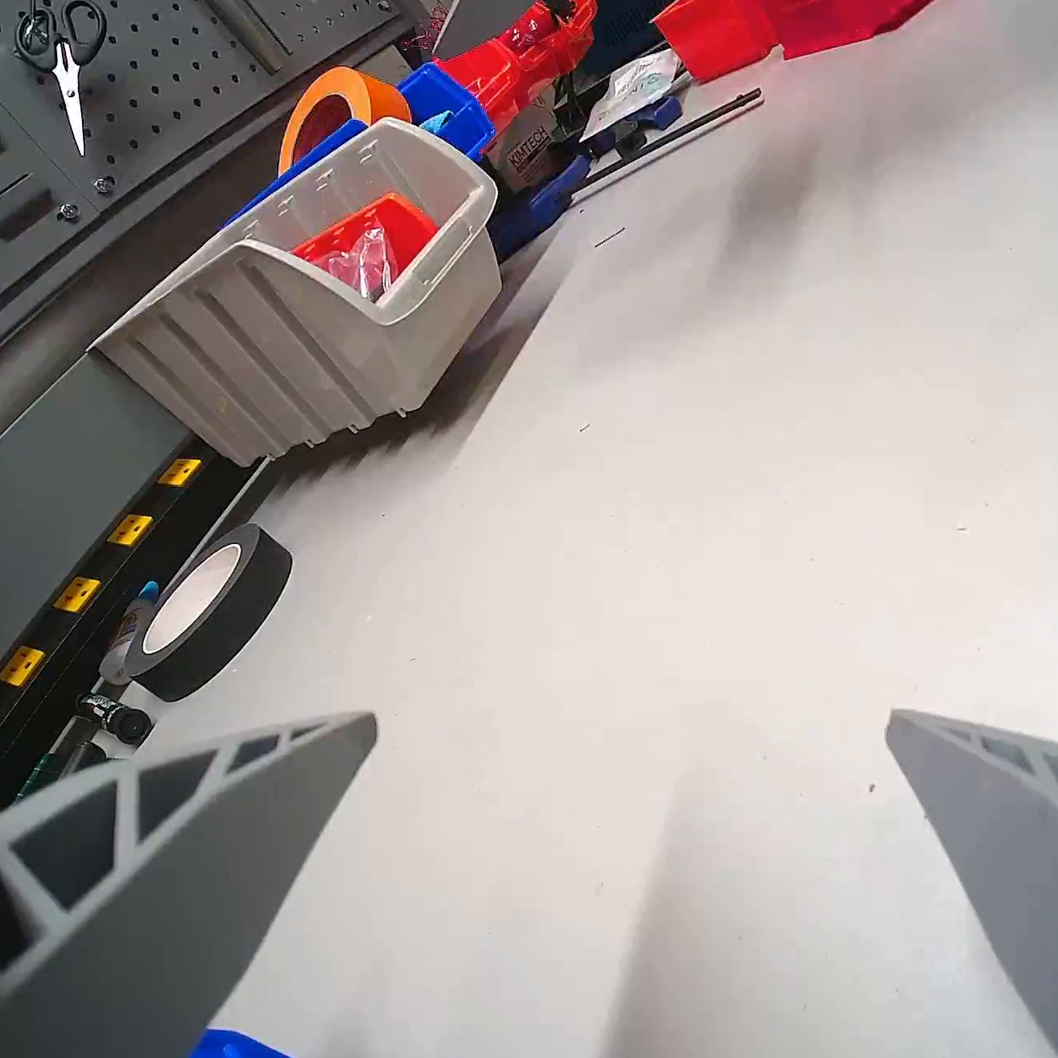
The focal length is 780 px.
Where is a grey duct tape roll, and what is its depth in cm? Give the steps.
Pixel: (210, 611)
Endpoints: (147, 688), (271, 538)
Apparent span = √((271 − 147)² + (688 − 538)²) = 195 px
Physical span ≈ 10.4 cm
Distance from the camera = focal length × physical span / apparent span = 780 × 10.4 / 195 = 41.6 cm
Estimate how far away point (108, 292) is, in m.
0.517
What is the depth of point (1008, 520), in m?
0.187
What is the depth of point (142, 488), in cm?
48.0
